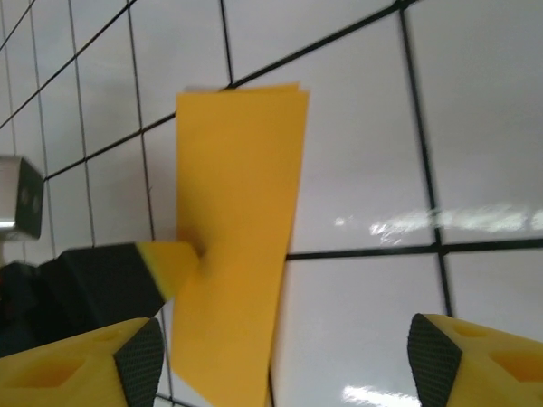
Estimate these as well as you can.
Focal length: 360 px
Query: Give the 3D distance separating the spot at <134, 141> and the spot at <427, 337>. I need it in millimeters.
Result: 255 mm
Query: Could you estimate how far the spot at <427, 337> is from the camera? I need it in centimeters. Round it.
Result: 8 cm
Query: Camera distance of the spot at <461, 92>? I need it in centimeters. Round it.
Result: 13 cm
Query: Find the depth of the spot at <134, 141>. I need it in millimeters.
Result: 278 mm
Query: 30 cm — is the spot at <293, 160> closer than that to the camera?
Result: yes
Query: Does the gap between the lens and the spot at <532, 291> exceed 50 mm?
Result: yes
